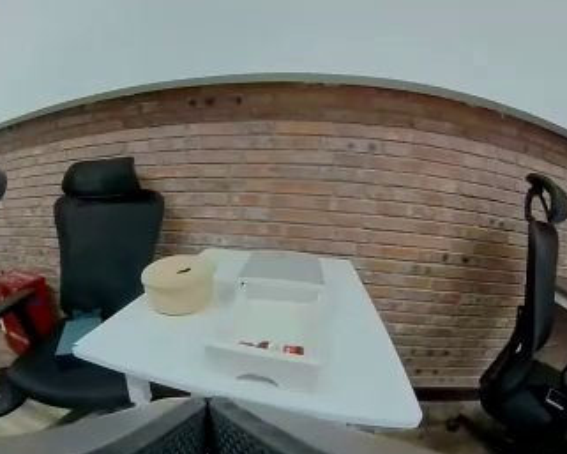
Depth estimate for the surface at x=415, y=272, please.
Around 118.6 cm.

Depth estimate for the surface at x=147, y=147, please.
Around 109.3 cm.

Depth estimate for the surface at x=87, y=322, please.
Around 83.5 cm.

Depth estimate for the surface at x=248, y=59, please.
Around 94.0 cm.

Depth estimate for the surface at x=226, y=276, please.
Around 82.5 cm.

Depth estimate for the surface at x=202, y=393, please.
Around 34.5 cm.

